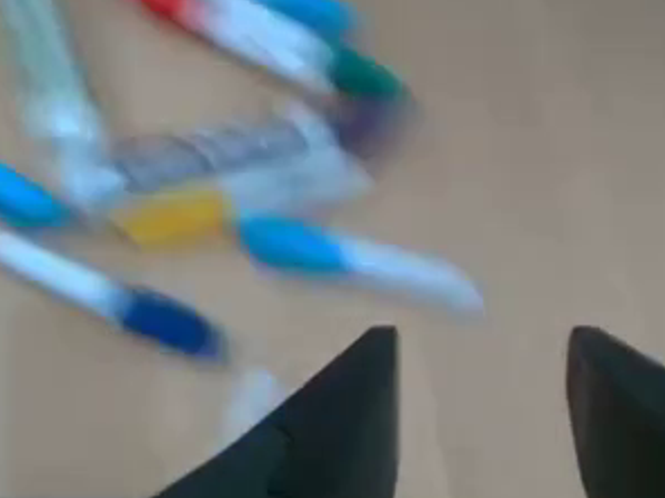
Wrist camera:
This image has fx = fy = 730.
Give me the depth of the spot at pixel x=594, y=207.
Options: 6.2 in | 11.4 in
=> 11.4 in
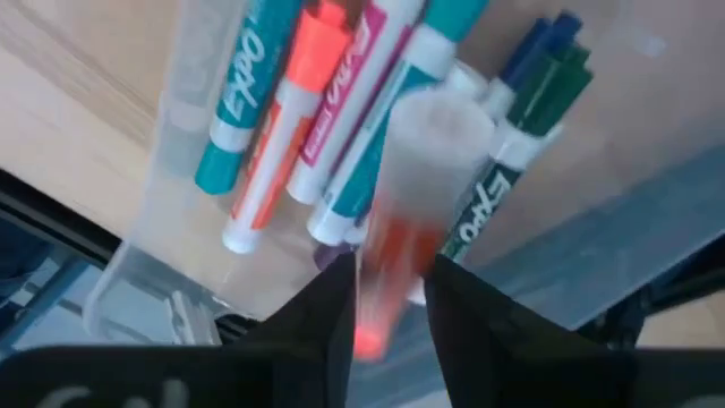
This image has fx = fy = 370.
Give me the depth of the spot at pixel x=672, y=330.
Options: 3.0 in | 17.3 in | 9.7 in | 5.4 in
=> 9.7 in
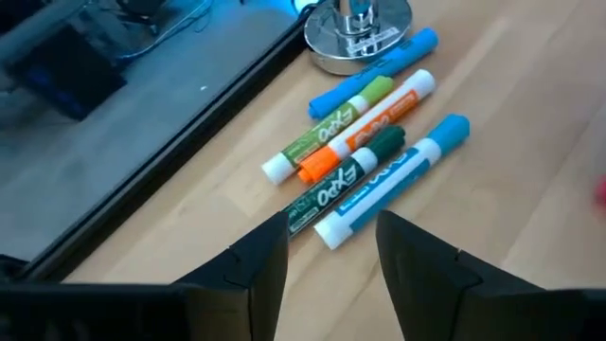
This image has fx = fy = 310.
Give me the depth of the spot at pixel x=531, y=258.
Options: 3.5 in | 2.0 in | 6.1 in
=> 6.1 in
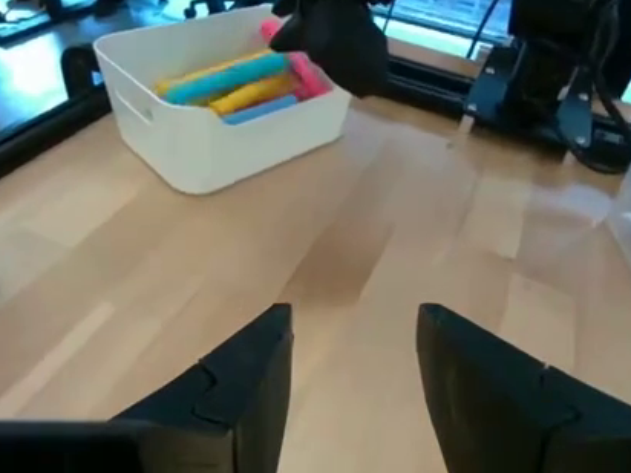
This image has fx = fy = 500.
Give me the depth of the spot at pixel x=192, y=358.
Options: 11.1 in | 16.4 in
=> 11.1 in
